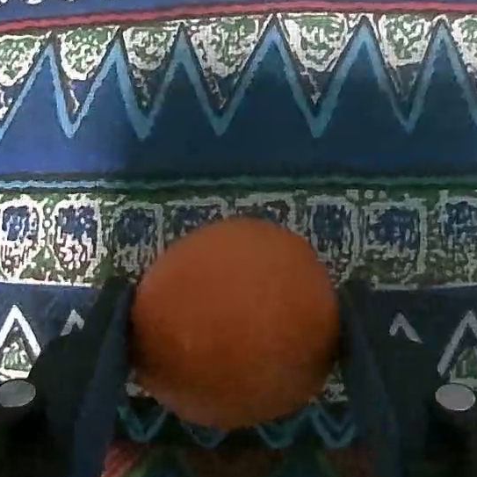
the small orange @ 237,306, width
About 4.2cm
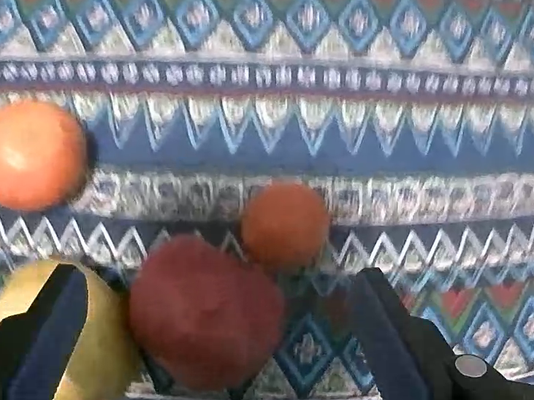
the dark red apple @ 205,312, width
About 6.6cm
